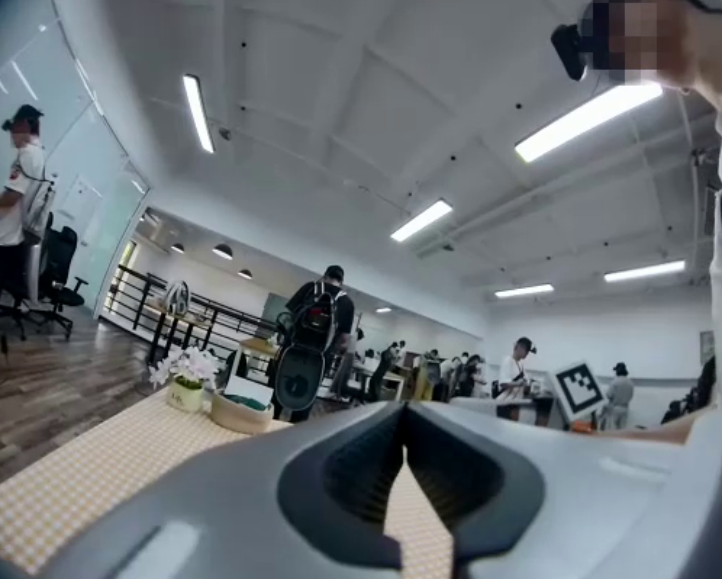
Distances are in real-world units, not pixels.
Next, the distance between the spot at pixel (408, 90) and the spot at pixel (322, 257).
292 centimeters
Next, the distance between the spot at pixel (337, 118) and the spot at pixel (377, 321).
430 centimeters
Next, the distance between the spot at pixel (450, 166) and the spot at pixel (334, 198).
233 centimeters
